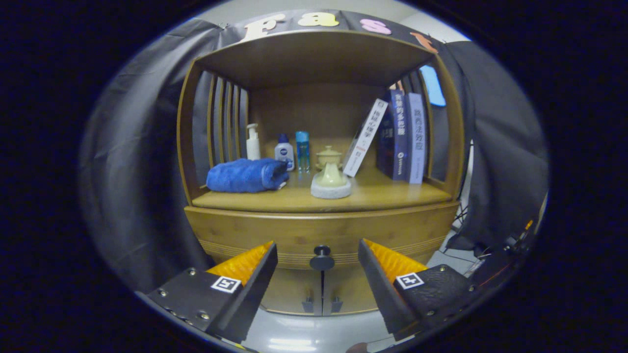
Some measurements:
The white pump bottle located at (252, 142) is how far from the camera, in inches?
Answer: 18.4 in
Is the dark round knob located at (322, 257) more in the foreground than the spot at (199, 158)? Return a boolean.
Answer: True
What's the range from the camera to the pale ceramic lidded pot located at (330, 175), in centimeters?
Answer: 28.4 cm
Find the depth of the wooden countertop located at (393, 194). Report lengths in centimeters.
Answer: 28.6 cm
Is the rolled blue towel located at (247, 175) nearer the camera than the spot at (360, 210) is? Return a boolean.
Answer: False
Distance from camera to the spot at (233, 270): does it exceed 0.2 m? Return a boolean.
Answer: False
